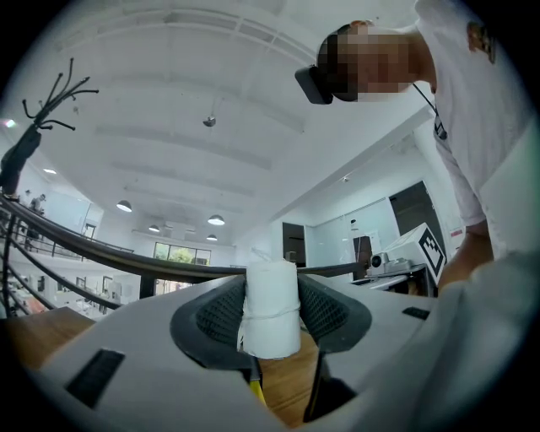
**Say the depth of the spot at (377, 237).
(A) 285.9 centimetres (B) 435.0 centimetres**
A

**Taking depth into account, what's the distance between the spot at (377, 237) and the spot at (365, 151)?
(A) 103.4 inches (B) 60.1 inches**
A

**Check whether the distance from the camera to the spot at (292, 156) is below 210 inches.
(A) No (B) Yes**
B

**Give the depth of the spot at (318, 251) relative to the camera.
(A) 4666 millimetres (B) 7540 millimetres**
A

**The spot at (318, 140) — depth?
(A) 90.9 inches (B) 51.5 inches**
A

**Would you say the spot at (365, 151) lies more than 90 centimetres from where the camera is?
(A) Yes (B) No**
A

